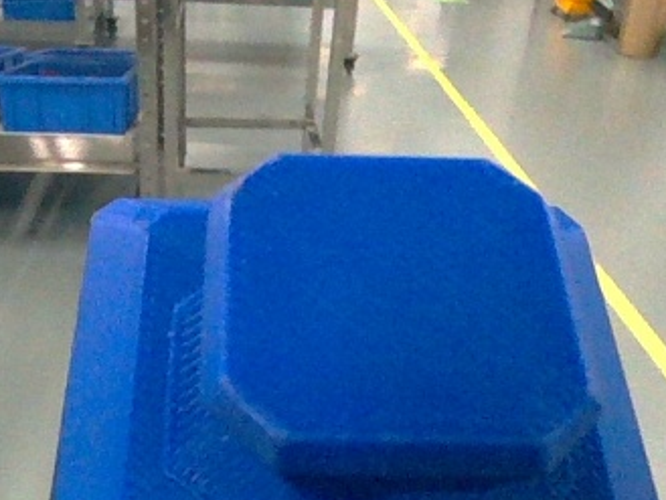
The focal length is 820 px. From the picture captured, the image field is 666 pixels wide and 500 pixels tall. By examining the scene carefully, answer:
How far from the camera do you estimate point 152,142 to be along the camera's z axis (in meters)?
2.351

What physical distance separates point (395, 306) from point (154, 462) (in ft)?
0.072

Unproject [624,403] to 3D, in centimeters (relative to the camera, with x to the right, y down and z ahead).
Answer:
(2.5, 1.3, 7.3)

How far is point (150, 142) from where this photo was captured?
2348mm

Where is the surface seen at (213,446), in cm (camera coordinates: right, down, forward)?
(-0.9, 1.5, 6.2)

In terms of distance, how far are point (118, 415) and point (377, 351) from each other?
0.070 ft

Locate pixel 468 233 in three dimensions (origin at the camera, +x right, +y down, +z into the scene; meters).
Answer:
(0.011, -0.001, 0.067)

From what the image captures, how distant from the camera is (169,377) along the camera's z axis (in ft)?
0.214

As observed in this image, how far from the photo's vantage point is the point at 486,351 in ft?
0.199

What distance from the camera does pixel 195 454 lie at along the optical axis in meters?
0.061

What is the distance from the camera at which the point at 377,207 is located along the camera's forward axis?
6.7 cm

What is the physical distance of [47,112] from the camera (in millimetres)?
2177

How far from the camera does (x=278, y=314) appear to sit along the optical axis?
0.059 m

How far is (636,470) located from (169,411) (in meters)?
0.040

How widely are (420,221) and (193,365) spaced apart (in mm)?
21

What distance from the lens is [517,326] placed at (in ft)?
0.204

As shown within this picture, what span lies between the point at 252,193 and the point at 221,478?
0.073 ft
